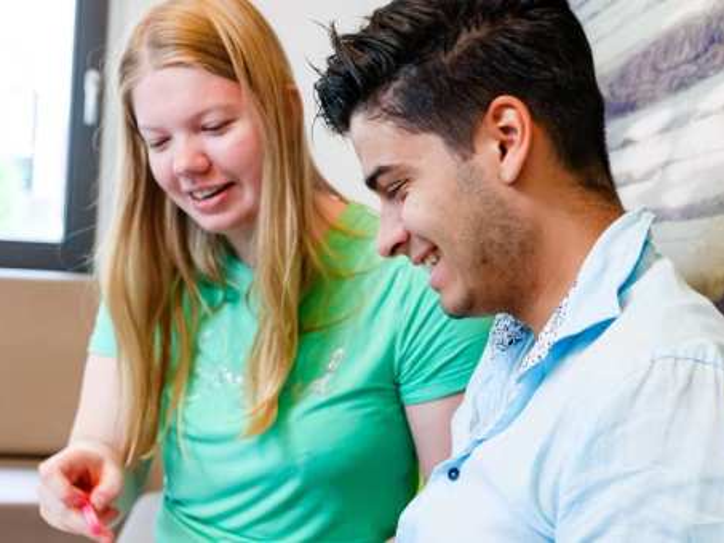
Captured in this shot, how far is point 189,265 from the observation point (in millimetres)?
1441

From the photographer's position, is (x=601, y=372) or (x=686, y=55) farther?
(x=686, y=55)

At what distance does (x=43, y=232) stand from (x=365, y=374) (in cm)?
200

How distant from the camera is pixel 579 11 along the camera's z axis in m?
1.50

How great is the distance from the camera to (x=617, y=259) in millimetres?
837

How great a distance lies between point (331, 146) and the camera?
2927 mm

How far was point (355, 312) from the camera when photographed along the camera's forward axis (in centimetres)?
132

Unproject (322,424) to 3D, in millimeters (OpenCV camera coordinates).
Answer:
(-45, 173, 1283)

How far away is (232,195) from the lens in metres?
1.32

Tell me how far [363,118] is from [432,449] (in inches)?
18.3

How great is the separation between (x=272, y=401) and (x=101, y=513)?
0.76 ft

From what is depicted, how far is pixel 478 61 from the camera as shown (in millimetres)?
897

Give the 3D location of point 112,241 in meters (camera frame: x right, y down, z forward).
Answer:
(-0.32, -0.04, 1.44)

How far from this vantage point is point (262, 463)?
130cm

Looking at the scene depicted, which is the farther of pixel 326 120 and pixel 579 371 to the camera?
pixel 326 120

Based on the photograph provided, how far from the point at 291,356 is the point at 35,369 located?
1423 millimetres

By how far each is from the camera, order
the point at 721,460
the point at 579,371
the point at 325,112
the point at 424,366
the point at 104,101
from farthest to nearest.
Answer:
the point at 104,101
the point at 424,366
the point at 325,112
the point at 579,371
the point at 721,460

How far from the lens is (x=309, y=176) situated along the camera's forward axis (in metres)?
1.35

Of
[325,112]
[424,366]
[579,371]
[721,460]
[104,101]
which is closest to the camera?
[721,460]

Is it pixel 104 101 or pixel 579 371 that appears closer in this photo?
pixel 579 371

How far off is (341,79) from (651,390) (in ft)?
1.33

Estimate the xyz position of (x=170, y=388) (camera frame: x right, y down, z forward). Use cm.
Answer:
(-24, 15, 141)

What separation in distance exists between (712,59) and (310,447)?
60 centimetres
